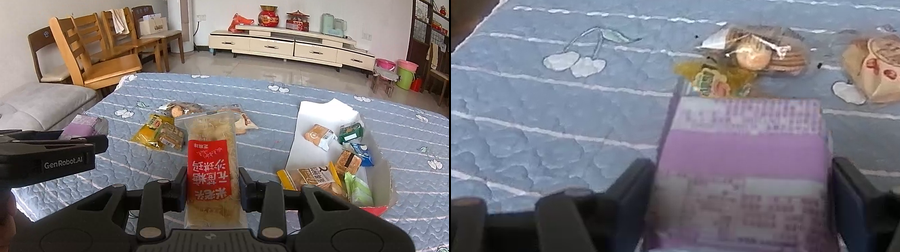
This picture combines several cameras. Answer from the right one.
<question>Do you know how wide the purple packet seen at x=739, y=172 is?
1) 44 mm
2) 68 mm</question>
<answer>1</answer>
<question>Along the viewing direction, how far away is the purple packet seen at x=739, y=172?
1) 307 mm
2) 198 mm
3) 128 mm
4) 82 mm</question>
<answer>3</answer>
